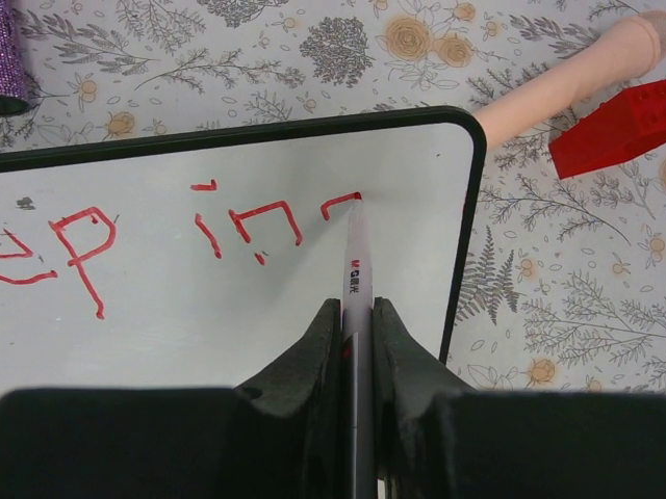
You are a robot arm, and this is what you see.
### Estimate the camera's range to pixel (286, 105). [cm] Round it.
36

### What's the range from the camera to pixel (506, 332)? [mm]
340

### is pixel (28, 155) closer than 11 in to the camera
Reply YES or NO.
YES

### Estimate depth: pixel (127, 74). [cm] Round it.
36

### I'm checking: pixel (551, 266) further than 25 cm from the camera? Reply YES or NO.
YES

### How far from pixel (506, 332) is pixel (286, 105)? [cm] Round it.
25

